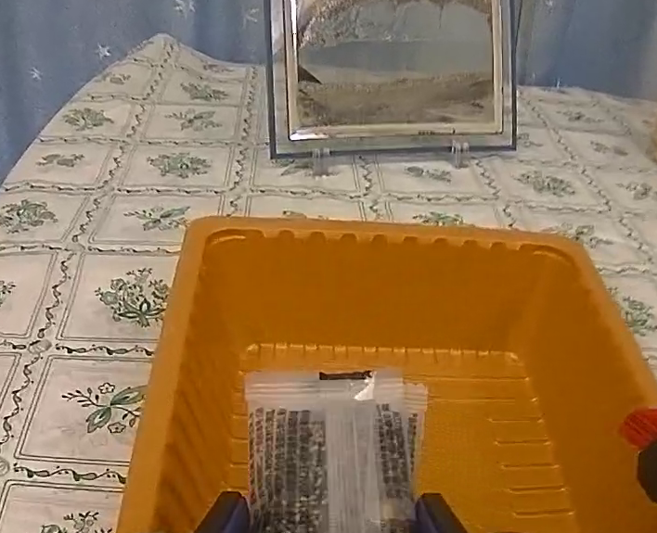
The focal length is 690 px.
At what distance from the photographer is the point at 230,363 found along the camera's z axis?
1.140ft

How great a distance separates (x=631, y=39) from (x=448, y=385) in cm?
68.8

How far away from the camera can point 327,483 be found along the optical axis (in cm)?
14.7

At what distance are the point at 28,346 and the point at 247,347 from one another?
0.408 feet

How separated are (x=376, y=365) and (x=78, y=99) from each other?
447 mm

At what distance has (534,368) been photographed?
1.195 ft

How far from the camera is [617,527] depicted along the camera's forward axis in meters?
0.26

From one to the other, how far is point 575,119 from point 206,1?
0.43 meters

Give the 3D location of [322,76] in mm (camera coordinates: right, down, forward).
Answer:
(-5, -150, 534)

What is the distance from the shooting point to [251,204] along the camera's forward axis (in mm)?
496

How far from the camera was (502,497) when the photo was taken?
299mm

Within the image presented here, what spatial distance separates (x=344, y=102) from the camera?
544 millimetres

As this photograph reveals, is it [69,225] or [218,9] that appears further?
[218,9]

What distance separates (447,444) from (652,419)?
0.510 ft

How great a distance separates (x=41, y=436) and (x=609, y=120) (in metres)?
0.66

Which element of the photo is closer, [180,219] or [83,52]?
[180,219]

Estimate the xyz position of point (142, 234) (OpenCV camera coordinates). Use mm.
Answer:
(-125, -23, 456)

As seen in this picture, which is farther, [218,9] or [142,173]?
[218,9]

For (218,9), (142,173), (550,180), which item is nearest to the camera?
(142,173)

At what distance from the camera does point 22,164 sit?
53.0 centimetres

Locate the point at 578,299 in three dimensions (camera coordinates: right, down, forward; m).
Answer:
(0.127, 0.015, 0.338)

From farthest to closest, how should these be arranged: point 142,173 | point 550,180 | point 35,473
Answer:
1. point 550,180
2. point 142,173
3. point 35,473

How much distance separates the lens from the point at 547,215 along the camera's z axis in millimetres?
516
